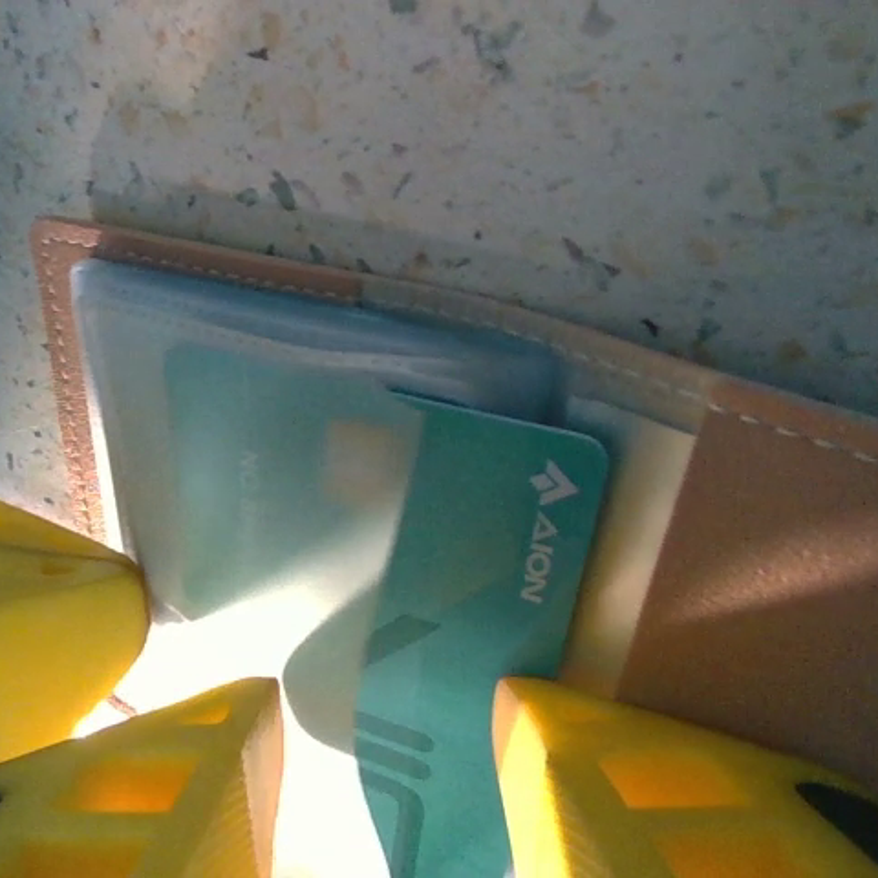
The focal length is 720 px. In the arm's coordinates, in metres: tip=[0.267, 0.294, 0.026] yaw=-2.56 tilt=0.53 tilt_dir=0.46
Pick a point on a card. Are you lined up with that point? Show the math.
Card: pixel (498, 531)
Going straight down, the gripper lands at: (411, 687)
Error right in the picture ≈ 0.011 m
Error up in the picture ≈ 0.026 m
Picture right, in the arm's axes = (cos(yaw), sin(yaw)) = (cos(-2.56), sin(-2.56)) = (-0.836, -0.549)
Picture up, in the arm's axes = (-sin(yaw), cos(yaw)) = (0.549, -0.836)
Move = error right * picture right + error up * picture up = 0.011 * (-0.836, -0.549) + 0.026 * (0.549, -0.836) = (0.005, -0.028) m
Goal = tip + move = (0.267, 0.294) + (0.005, -0.028) = (0.272, 0.266) m
Distance to move = sqrt(0.005^2 + (-0.028)^2) = 0.028 m
Lined up (within 0.02 m)? 0.028 >= 0.02, so no
